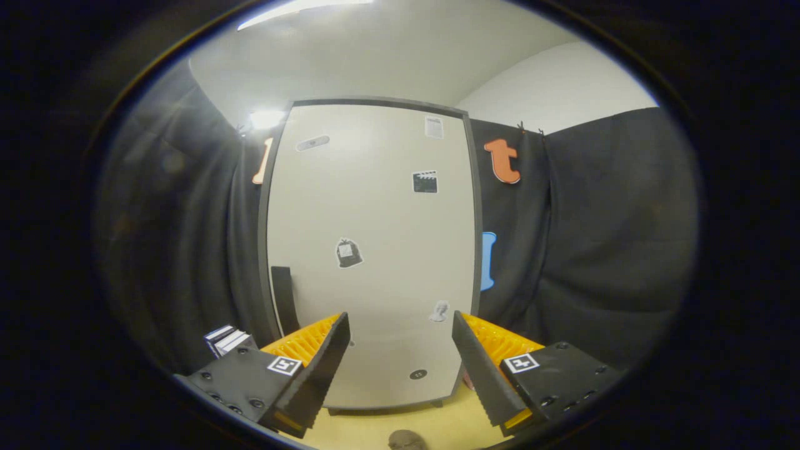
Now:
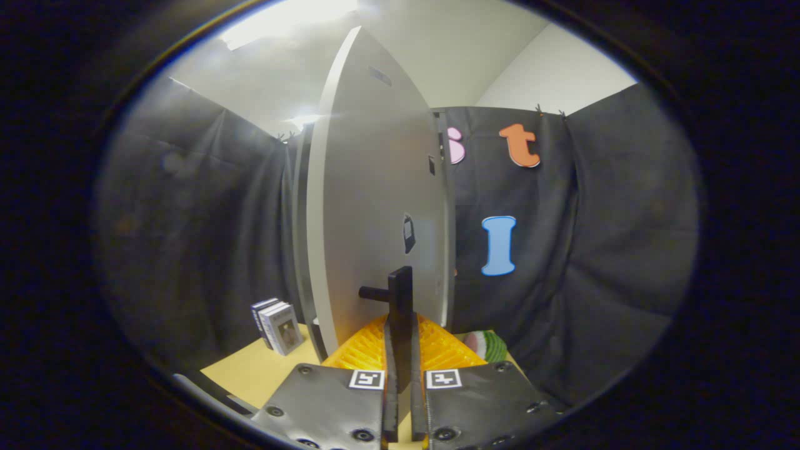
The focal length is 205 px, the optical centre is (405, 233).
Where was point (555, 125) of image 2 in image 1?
[534, 144]
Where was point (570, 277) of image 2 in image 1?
[543, 290]
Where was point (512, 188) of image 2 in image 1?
[494, 203]
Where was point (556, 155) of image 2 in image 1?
[534, 173]
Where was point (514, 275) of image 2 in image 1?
[493, 290]
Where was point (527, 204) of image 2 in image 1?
[507, 220]
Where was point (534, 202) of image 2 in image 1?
[513, 218]
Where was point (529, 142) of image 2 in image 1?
[511, 159]
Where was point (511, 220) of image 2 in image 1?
[492, 236]
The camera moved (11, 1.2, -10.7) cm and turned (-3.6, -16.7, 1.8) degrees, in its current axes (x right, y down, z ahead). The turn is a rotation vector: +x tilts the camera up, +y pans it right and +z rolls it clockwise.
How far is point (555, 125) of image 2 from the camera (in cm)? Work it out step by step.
Match in image 1: (534, 144)
Lens distortion: too large to triangulate
Depth ≈ 60.0 cm
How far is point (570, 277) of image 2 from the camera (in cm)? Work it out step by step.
Match in image 1: (543, 290)
Lens distortion: too large to triangulate
Depth ≈ 65.8 cm
